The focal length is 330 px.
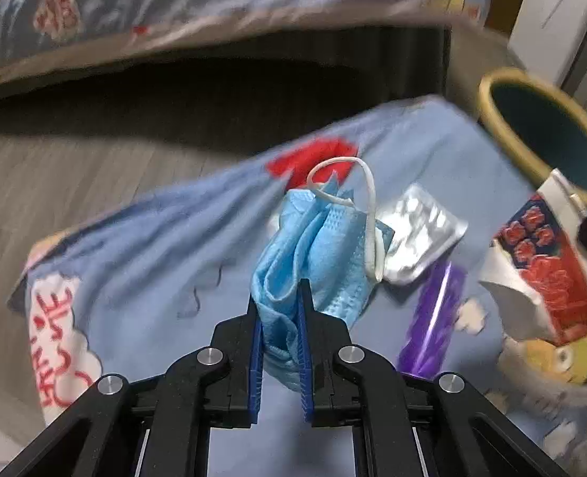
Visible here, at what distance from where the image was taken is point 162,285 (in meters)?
0.24

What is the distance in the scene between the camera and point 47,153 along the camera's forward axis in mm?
627

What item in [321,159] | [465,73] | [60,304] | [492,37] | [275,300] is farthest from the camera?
[492,37]

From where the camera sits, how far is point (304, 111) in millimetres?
691

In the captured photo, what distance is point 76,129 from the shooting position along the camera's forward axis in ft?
2.18

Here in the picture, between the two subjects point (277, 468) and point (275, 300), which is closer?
point (275, 300)

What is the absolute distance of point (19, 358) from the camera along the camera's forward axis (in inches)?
15.74

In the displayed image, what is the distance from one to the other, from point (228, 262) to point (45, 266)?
17.7cm

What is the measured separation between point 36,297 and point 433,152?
41.6 centimetres

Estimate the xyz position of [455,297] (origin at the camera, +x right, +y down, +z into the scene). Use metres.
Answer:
(0.120, 0.046, 0.219)

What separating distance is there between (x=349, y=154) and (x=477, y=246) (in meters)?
0.15

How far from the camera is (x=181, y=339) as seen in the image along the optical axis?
0.728ft

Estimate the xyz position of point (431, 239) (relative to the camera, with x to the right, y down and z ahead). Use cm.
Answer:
(11.5, 0.3, 25.4)

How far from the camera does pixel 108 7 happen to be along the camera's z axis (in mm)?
432

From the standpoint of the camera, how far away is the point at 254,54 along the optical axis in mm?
538

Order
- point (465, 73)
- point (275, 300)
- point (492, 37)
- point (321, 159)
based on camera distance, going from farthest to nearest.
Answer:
point (492, 37) → point (465, 73) → point (321, 159) → point (275, 300)

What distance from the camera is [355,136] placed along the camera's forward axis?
31.6 centimetres

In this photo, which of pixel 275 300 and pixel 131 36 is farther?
pixel 131 36

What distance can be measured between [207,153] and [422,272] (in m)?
0.51

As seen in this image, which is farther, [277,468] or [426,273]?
[426,273]

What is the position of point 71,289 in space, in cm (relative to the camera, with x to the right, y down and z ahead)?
(-18.4, 4.6, 22.3)

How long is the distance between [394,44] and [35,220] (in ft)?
2.59

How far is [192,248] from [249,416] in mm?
200
